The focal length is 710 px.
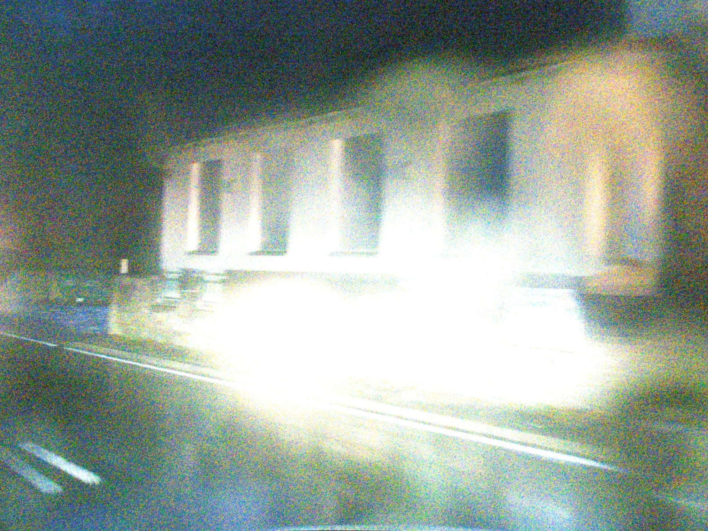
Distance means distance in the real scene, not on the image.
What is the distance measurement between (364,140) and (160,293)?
5.15m

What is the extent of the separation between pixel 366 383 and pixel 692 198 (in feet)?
15.6

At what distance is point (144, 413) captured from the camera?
13753 mm

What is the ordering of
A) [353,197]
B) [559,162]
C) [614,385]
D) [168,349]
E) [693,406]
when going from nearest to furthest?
[693,406], [614,385], [559,162], [353,197], [168,349]

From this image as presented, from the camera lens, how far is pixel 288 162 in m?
13.2

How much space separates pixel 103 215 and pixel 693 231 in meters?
28.5

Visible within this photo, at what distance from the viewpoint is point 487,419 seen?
708cm

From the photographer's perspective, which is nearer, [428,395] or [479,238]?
[428,395]

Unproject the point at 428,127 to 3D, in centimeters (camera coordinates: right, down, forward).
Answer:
(108, -191, 1041)

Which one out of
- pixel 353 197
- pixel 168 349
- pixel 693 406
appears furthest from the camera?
pixel 168 349

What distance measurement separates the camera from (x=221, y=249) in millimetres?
14745

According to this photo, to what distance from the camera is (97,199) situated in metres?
33.8

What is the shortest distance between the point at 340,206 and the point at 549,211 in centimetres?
405

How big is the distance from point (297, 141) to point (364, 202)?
1.85 metres

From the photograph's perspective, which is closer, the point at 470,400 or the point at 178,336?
the point at 470,400

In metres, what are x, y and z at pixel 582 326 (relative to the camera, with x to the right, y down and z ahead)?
(2.30, 0.58, 7.27)

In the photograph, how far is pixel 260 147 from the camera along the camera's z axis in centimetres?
1352

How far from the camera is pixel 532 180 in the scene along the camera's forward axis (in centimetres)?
910

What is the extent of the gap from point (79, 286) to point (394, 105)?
21.5 metres

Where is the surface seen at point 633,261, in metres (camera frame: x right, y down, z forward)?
(3.50, -0.05, 9.03)

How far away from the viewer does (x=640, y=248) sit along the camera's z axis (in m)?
9.44

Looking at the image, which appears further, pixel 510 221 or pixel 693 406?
pixel 510 221

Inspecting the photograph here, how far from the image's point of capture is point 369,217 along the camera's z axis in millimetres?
11539
